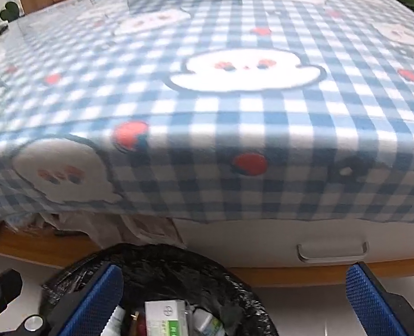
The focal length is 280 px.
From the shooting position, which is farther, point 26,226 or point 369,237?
point 26,226

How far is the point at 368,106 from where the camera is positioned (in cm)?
17.3

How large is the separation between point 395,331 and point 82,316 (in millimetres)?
97

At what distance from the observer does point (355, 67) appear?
211 millimetres

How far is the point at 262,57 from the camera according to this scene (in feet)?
0.74

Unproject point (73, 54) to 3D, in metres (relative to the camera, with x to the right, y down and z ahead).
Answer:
(-0.165, -0.139, 0.290)

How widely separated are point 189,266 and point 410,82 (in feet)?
1.03

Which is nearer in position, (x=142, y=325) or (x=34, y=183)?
(x=34, y=183)

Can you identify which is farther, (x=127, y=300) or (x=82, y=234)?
(x=82, y=234)

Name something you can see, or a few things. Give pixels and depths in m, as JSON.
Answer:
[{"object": "black bag", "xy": [256, 328], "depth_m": 0.262}, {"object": "blue checked cloth", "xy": [252, 89], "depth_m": 0.193}]

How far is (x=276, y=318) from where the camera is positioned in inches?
19.24

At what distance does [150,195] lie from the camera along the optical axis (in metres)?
0.21

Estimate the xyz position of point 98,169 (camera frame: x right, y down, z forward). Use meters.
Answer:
(-0.079, 0.000, 0.192)

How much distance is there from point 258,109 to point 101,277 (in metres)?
0.14

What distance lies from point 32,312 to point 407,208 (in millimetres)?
766

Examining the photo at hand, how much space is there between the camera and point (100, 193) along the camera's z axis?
21.7 cm

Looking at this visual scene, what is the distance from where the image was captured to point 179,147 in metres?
0.17

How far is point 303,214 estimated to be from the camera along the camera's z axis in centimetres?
21.1
